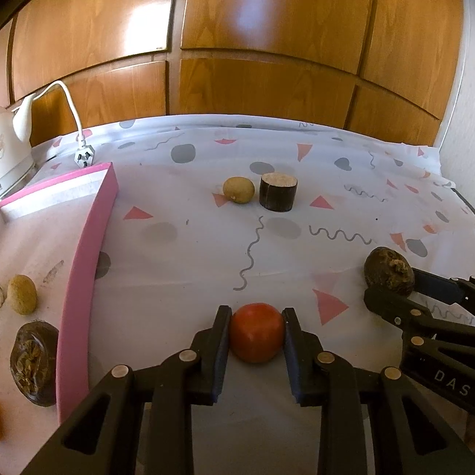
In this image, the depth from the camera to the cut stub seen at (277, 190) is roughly 19.4 centimeters.
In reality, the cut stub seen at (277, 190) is 3.3 centimeters wide.
